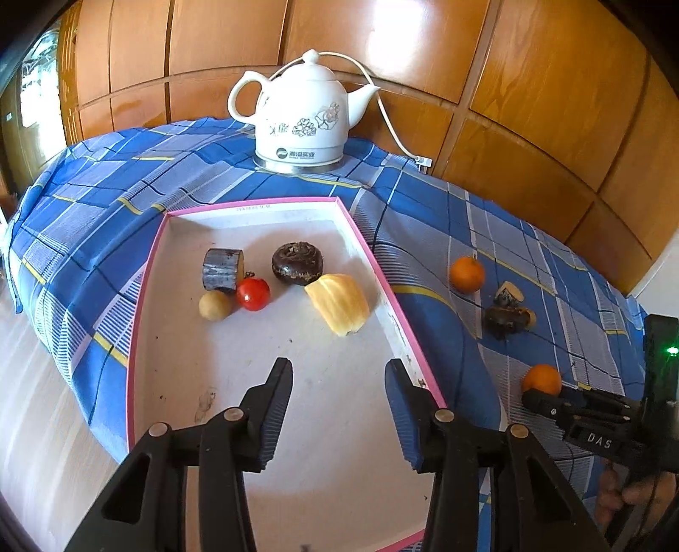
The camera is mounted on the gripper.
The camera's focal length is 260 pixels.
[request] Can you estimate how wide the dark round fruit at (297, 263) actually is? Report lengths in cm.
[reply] approx. 4.2 cm
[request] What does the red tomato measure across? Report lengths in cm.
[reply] approx. 2.6 cm
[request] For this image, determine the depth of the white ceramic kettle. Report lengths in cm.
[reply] approx. 29.1 cm
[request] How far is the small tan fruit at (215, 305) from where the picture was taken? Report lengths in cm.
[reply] approx. 17.2 cm
